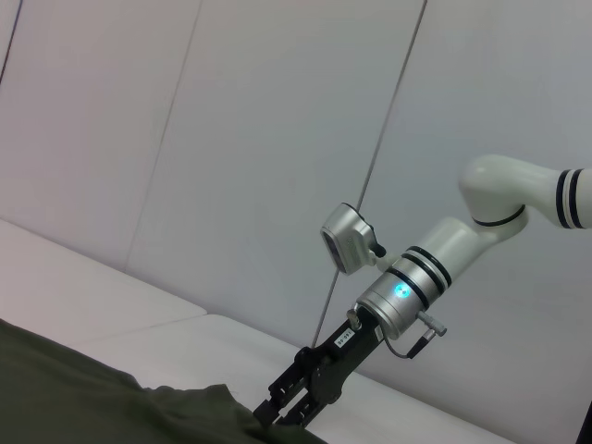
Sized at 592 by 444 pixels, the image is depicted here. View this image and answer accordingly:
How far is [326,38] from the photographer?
0.87 m

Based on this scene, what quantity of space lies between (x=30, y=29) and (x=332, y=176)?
662 mm

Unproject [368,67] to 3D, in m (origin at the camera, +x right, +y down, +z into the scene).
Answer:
(0.118, -0.236, 0.848)

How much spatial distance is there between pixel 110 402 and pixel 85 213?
590 mm

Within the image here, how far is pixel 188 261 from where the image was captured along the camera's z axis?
0.96 m

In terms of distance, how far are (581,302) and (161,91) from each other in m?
0.73

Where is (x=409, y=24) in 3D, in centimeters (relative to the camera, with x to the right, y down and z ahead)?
(17.4, -29.3, 82.8)

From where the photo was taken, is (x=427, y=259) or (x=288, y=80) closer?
(x=427, y=259)

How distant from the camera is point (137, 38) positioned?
99.3 centimetres

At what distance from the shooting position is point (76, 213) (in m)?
1.04

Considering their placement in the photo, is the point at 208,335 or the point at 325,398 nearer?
the point at 325,398

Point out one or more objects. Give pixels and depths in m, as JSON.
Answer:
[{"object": "cloth", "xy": [112, 407], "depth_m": 0.504}]

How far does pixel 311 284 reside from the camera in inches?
34.47

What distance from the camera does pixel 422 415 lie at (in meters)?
0.74

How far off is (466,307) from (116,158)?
64.1 cm

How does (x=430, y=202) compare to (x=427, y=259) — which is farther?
(x=430, y=202)

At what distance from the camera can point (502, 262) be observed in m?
0.78

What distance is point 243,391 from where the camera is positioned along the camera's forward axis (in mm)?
638
